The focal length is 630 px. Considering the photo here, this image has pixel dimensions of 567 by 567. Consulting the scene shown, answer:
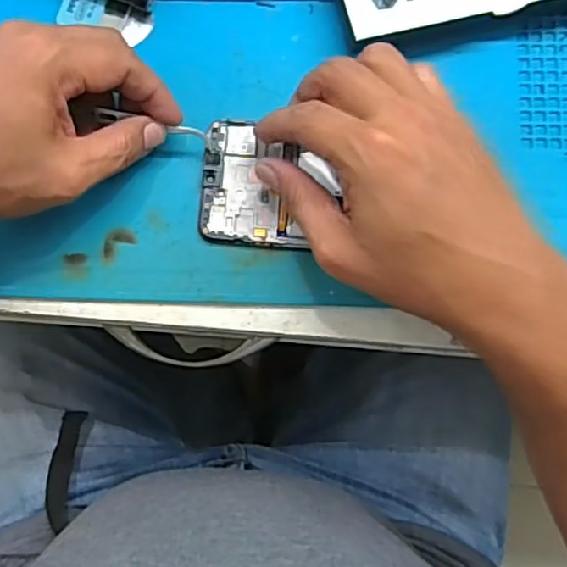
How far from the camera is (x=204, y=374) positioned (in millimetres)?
788

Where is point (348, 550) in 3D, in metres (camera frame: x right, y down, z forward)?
(0.032, 0.146, 0.361)

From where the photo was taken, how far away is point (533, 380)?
300 mm

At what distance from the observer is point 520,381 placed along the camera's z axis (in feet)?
1.000

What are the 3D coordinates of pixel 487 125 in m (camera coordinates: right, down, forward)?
(0.114, -0.093, 0.385)

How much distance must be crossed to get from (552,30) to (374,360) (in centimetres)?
29.1

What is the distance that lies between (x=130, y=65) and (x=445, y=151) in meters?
0.158

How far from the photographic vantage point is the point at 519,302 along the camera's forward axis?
0.292 metres

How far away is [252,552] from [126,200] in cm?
20.9

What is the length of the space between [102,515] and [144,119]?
0.788ft

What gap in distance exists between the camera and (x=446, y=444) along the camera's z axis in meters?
0.539

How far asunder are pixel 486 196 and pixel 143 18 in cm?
23.0

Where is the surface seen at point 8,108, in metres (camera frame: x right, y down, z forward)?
(-0.127, -0.081, 0.272)

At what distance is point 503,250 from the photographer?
291mm

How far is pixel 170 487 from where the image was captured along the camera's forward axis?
16.08 inches

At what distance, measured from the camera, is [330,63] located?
31.2cm

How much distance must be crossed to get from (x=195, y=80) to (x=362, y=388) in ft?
1.043

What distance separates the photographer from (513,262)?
0.291 metres
